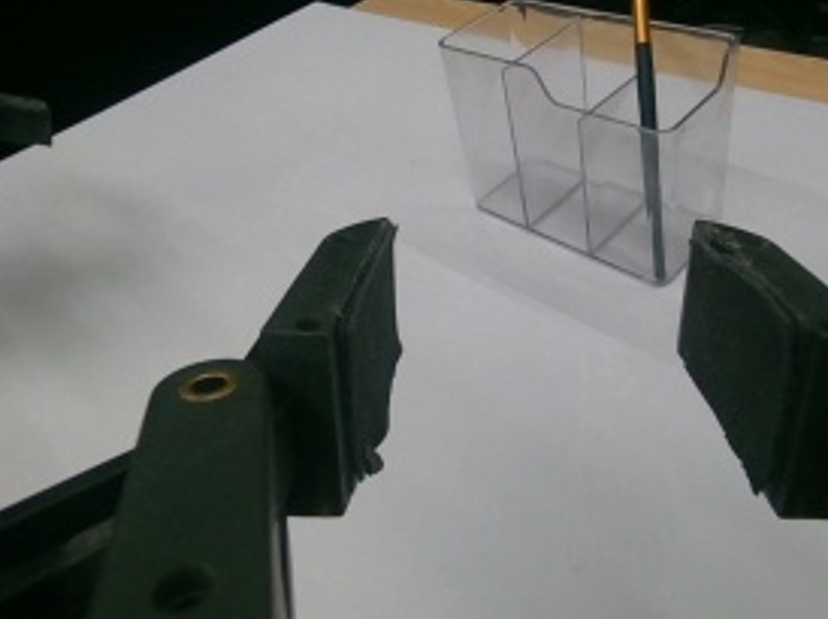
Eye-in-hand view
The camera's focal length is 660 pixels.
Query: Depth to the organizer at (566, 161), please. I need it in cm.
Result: About 30.2 cm.
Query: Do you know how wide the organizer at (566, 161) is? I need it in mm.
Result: Somewhere near 134 mm.
